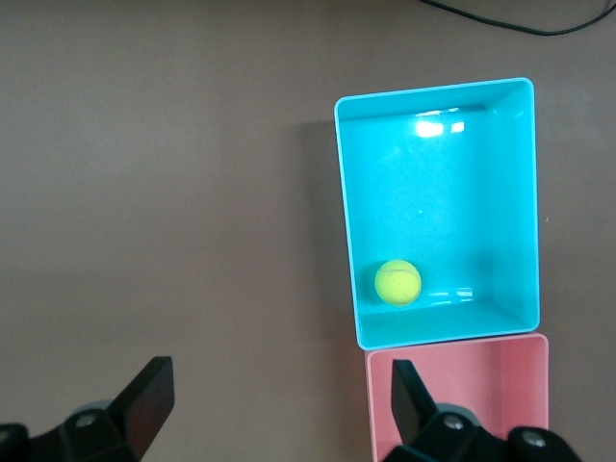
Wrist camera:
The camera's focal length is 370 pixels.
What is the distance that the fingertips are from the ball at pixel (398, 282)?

37.0 centimeters

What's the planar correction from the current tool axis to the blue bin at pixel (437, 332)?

18.3 centimeters to the right, 11.1 centimeters down

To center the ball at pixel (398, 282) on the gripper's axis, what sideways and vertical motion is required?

13.5 centimeters to the right, 4.9 centimeters down

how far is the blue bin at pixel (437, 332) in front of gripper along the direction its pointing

31.8 centimeters

